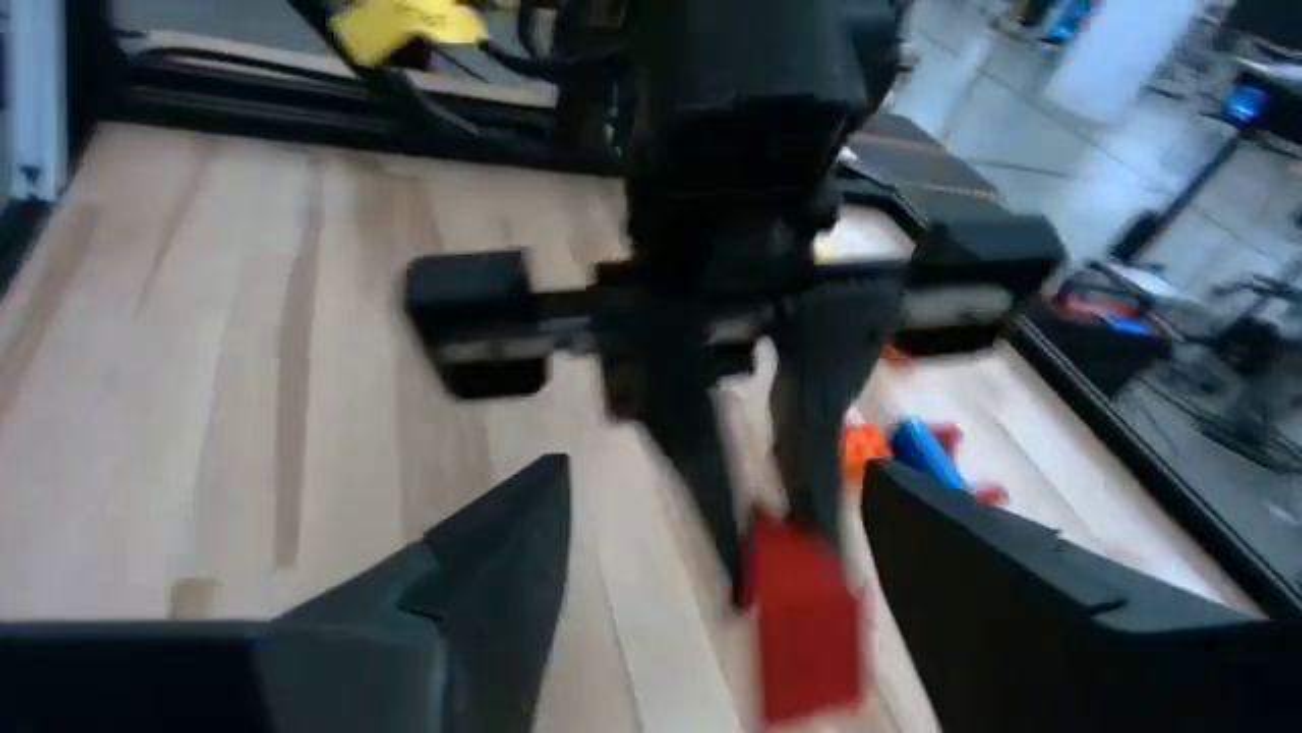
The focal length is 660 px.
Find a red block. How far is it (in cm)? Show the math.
Location: (806, 601)
Edge pixels: (758, 621), (861, 610)
Size in pixels = sqrt((861 - 758)**2 + (621 - 610)**2) = 104 px
Physical size ~ 2.4 cm
Distance from the camera = focal length * physical size / size in pixels = 660 * 2.4 / 104 = 15.2 cm
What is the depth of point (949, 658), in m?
0.08
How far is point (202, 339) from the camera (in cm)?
35.6
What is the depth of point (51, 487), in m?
0.28
